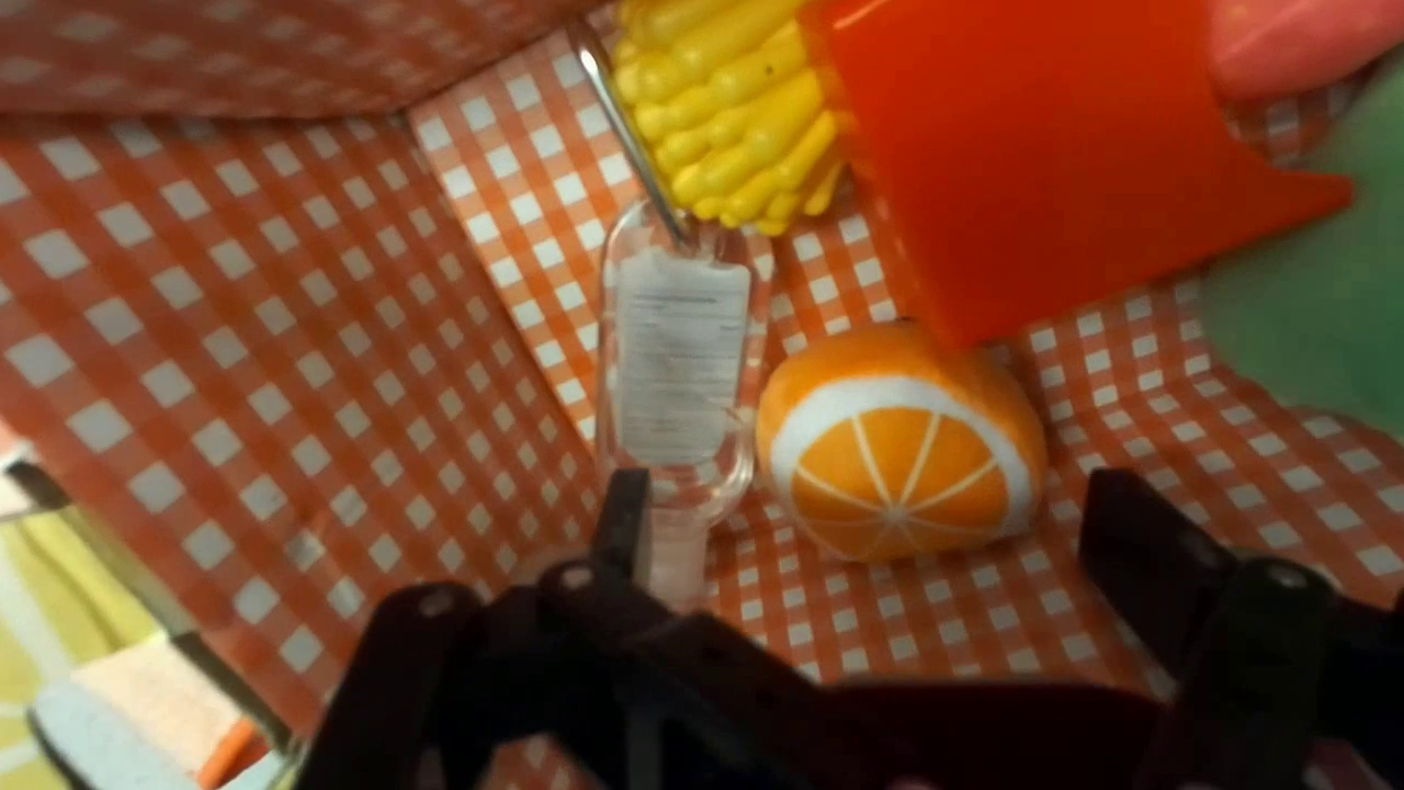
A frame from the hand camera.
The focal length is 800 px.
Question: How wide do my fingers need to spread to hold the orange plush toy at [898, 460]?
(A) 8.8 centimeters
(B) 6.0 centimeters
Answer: B

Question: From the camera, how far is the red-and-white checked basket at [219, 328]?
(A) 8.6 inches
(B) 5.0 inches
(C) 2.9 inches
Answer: B

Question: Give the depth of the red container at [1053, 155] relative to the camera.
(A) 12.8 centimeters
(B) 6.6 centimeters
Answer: A

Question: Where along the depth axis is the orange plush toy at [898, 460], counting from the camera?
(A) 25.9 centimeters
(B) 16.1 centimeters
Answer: B

